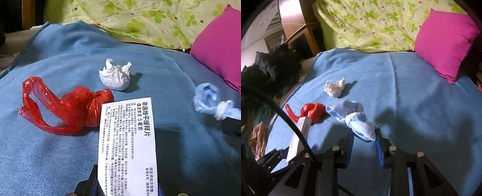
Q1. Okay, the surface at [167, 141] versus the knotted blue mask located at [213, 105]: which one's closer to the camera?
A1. the knotted blue mask located at [213, 105]

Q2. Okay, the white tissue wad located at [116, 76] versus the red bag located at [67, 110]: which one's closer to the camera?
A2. the red bag

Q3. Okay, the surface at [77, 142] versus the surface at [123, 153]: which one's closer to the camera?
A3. the surface at [123, 153]

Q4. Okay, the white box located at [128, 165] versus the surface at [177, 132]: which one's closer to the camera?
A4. the white box located at [128, 165]

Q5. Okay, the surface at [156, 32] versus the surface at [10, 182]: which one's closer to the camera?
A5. the surface at [10, 182]

